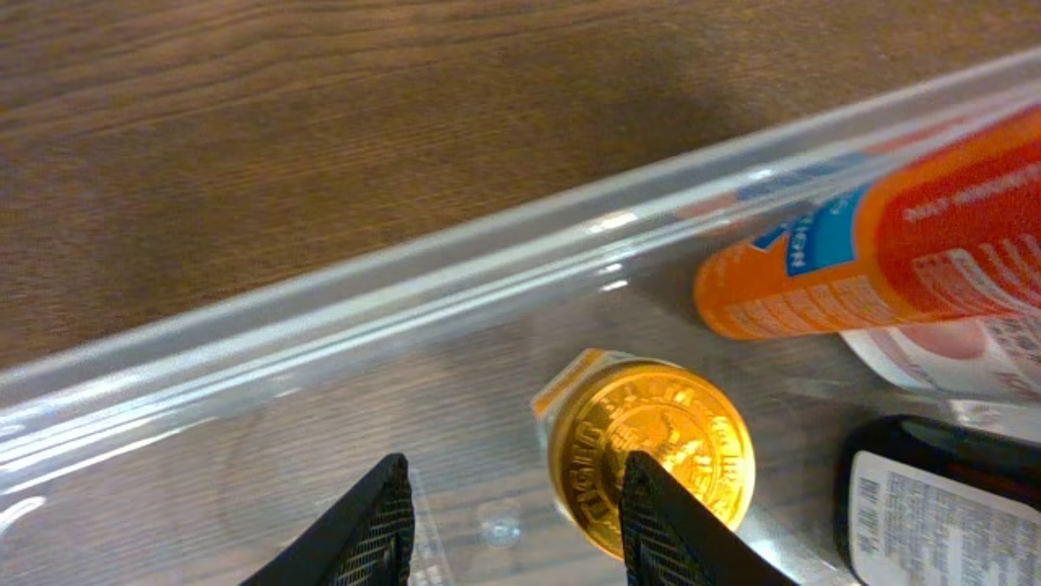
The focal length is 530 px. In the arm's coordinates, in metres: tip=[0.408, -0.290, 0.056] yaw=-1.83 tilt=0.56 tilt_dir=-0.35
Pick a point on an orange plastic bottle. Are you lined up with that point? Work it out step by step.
Orange plastic bottle: pixel (916, 251)
Spot straight below the gripper: (507, 429)
Gap right in the image ≈ 0.060 m
Gap up in the image ≈ 0.040 m
Image right, in the arm's axes = (cos(yaw), sin(yaw)) = (cos(-1.83), sin(-1.83)) = (-0.256, -0.967)
Image up, in the arm's axes = (-sin(yaw), cos(yaw)) = (0.967, -0.256)
Move = gap right · image right + gap up · image up = 0.060 · (-0.256, -0.967) + 0.040 · (0.967, -0.256) = (0.023, -0.068) m
Goal = tip + move = (0.408, -0.290) + (0.023, -0.068) = (0.431, -0.358) m
Length of the move = √(0.023² + (-0.068)²) = 0.072 m
Lined up (within 0.02 m)? 0.072 ≥ 0.02, so no
